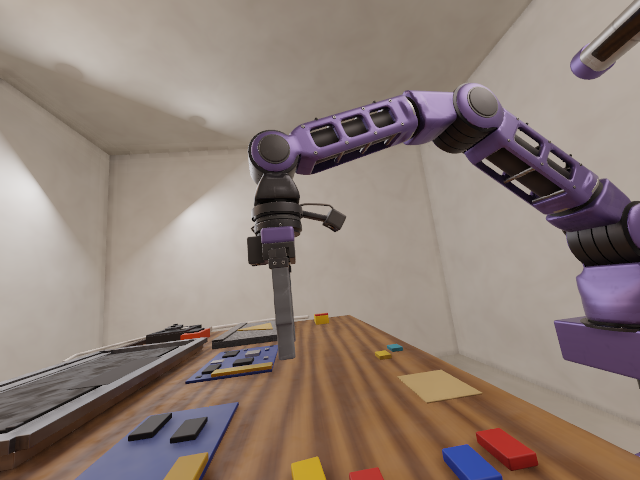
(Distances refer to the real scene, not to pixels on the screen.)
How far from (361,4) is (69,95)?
2.59m

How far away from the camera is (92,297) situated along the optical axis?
109.19 inches

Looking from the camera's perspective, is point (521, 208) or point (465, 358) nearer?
point (521, 208)

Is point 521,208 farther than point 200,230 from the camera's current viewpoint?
No

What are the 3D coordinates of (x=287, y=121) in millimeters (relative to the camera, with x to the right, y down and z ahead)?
(-375, -1366, 2971)

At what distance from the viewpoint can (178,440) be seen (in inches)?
16.16

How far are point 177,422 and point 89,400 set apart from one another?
221 millimetres

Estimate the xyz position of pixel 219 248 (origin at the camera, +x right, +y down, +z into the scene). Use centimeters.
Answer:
(-123.2, 10.4, 315.9)

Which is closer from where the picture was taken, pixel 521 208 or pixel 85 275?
pixel 521 208

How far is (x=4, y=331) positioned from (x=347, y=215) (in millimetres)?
3240

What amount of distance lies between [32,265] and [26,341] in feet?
2.01

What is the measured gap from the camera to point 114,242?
306.2 cm

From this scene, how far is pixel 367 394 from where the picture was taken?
528 mm

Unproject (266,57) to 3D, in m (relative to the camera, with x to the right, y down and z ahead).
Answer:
(-0.442, -1.509, 2.131)

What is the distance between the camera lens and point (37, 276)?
2202mm

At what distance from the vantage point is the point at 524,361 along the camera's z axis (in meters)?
2.26

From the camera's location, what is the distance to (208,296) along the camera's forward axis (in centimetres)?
304.5

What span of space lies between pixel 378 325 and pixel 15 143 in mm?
3854

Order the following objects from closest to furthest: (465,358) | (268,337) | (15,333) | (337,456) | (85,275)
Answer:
(337,456) < (268,337) < (15,333) < (85,275) < (465,358)

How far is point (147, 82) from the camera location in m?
2.25

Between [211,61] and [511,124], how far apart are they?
2428 millimetres

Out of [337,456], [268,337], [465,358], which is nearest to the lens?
[337,456]

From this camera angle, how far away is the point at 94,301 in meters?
2.80
